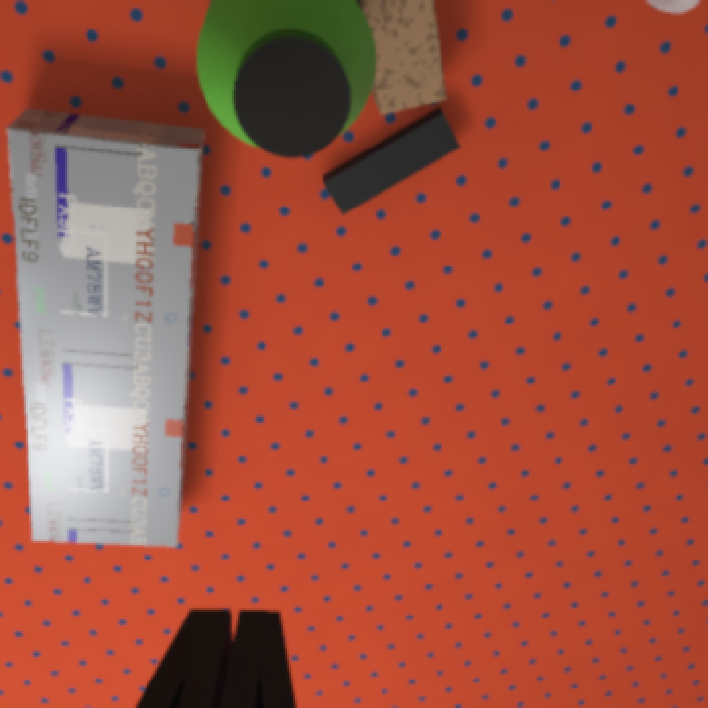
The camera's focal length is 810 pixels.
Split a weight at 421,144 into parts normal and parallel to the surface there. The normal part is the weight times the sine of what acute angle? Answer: 90°
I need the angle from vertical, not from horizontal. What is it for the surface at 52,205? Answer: 90°
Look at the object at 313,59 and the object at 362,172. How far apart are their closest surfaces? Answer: 4 cm
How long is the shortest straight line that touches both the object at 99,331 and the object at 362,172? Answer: 5 cm
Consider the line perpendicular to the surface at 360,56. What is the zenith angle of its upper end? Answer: 65°
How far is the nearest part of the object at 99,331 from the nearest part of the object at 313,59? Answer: 3 cm
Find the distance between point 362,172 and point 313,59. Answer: 16 cm
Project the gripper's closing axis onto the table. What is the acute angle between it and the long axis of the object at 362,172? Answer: 31°
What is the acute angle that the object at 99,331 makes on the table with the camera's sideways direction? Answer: 81°
